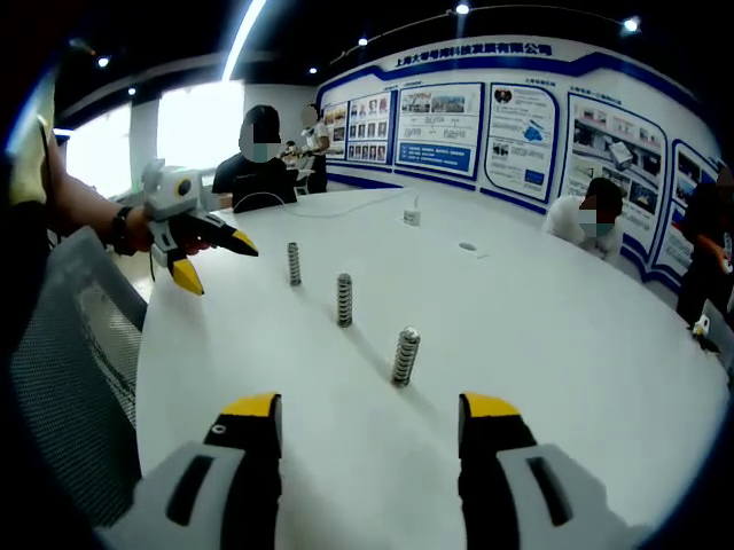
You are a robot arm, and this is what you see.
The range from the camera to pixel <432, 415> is 16.6 cm.
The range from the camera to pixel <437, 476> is 12.0 cm.
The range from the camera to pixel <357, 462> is 13.0 cm.
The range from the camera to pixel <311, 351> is 22.0 cm.
